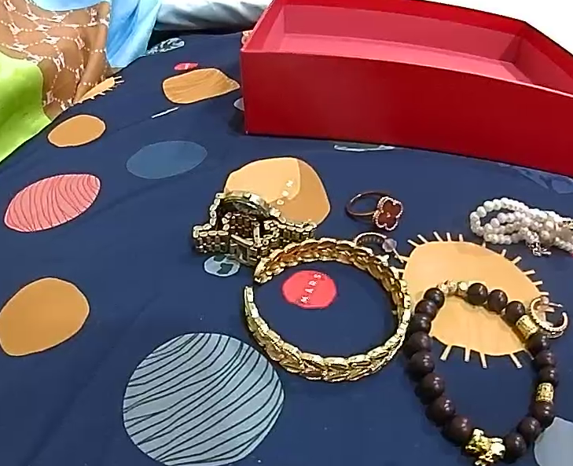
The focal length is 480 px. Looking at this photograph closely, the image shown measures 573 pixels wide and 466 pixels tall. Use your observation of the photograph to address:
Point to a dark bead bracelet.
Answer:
(483,368)

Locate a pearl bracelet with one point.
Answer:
(526, 223)

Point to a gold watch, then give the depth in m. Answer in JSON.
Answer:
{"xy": [243, 227], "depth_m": 0.186}

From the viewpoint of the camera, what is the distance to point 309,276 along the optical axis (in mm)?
179

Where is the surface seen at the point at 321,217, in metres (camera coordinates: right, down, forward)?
(0.015, -0.007, 0.208)

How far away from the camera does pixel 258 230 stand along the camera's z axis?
0.603 ft

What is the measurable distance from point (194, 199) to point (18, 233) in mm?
83

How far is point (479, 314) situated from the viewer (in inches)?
6.62

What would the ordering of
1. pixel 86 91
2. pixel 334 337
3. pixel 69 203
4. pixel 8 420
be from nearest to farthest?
pixel 8 420 → pixel 334 337 → pixel 69 203 → pixel 86 91

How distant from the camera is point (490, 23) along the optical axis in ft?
1.37

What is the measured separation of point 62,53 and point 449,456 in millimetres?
364

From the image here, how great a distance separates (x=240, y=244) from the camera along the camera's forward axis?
0.588 feet

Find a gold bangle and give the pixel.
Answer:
[325,314]

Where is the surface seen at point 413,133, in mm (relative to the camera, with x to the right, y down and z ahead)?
(69, -55, 253)

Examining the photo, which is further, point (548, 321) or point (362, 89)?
point (362, 89)

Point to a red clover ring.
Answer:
(376, 208)

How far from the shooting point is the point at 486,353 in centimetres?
15.4

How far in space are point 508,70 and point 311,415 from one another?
41.3cm

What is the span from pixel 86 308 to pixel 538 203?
0.21 meters

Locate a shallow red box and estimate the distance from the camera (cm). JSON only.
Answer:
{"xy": [436, 101], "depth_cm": 24.0}

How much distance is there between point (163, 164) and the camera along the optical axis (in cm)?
24.2

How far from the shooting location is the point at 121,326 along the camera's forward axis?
155mm

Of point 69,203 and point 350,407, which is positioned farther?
point 69,203
